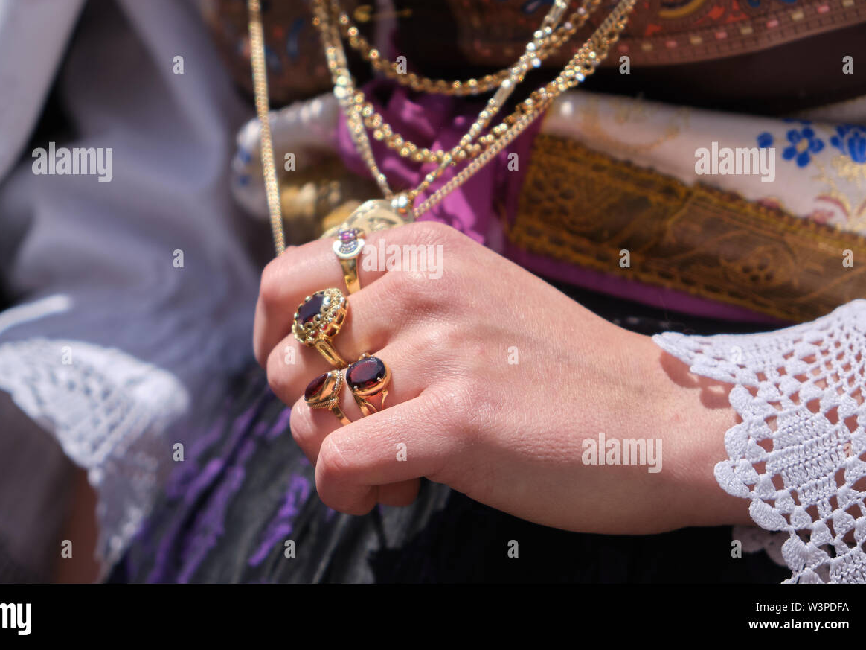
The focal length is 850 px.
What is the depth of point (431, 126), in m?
0.264
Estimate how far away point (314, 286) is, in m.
0.218
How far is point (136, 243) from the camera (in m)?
0.331
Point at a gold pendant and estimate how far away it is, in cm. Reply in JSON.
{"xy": [376, 215], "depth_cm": 23.6}
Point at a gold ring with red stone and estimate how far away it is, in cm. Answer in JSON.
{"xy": [321, 323], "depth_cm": 20.8}
